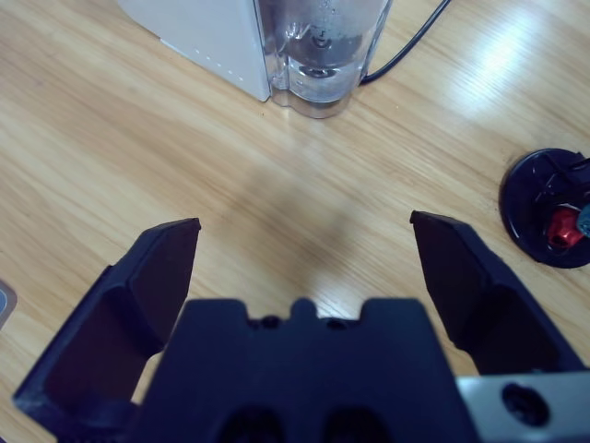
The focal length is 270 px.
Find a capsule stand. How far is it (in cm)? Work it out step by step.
Location: (548, 207)
Endpoints: (544, 149), (544, 263)
Apparent size = 263 - 149 = 114 px
Physical size ~ 10.5 cm
Depth = focal length * physical size / apparent size = 270 * 10.5 / 114 = 24.9 cm
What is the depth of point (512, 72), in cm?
26.9
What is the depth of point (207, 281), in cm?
24.0
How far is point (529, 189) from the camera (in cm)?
24.4
